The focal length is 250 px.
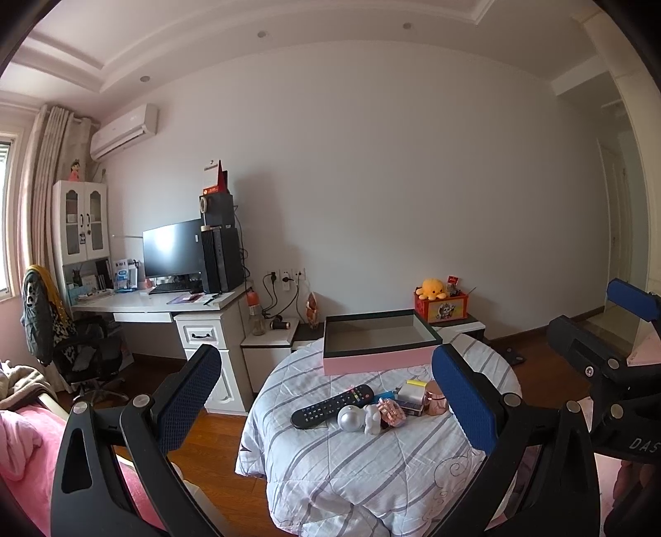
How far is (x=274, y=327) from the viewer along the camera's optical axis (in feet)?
5.043

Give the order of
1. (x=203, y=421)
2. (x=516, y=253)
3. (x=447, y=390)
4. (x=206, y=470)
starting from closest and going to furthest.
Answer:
(x=447, y=390) → (x=206, y=470) → (x=203, y=421) → (x=516, y=253)

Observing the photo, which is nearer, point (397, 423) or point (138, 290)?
point (397, 423)

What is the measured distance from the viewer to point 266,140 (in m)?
1.554

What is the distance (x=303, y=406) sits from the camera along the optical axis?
0.422m

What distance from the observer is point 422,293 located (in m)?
1.513

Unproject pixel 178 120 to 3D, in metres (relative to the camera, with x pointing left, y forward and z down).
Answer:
(1.179, 1.542, -1.222)

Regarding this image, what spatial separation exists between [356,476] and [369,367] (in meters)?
0.283

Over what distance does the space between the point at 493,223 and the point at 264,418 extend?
191.0 centimetres

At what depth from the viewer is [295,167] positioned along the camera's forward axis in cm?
157.2

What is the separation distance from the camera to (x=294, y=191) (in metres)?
1.594

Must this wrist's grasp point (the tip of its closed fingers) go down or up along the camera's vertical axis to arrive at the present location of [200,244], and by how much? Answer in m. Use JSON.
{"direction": "up", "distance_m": 0.186}

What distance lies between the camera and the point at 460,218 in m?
1.579

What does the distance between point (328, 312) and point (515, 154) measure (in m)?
1.983

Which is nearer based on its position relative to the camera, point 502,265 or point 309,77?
point 309,77

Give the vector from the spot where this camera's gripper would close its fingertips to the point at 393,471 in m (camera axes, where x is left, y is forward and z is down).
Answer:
(-0.096, 0.130, 0.239)

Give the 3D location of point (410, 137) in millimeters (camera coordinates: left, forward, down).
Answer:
(-600, 1515, -928)

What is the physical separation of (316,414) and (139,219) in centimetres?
209.4

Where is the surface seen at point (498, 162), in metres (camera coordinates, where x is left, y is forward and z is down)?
(-1.347, 1.502, -0.845)

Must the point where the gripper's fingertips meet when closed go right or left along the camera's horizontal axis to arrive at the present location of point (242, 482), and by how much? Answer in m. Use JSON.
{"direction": "left", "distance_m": 0.366}

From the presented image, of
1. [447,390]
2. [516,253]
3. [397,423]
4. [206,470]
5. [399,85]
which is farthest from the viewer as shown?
[516,253]

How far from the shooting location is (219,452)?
97.4cm

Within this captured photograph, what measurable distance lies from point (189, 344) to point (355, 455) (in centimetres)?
119.2

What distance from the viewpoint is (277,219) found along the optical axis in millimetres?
1623

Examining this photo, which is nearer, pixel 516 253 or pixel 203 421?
pixel 203 421

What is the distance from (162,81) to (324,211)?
76.57 inches

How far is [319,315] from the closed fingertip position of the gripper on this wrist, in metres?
1.591
